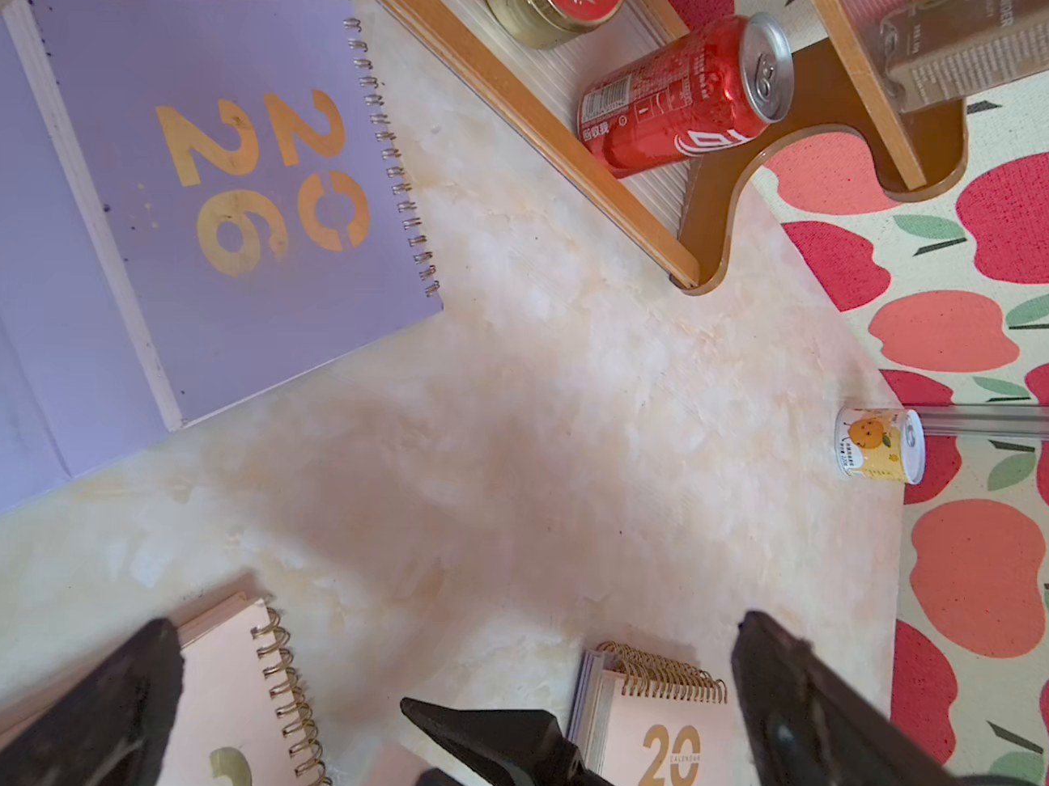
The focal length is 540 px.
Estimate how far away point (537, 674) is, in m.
0.320
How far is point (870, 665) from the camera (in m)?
0.634
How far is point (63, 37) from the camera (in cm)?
19.1
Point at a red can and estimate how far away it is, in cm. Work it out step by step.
Location: (698, 98)
Edges: (665, 47), (711, 150)
Apparent span = √((711 - 665)² + (150 - 47)²) = 113 px
Real span ≈ 6.2 cm
Distance from the camera = focal length · real span / apparent span = 540 · 6.2 / 113 = 29.6 cm
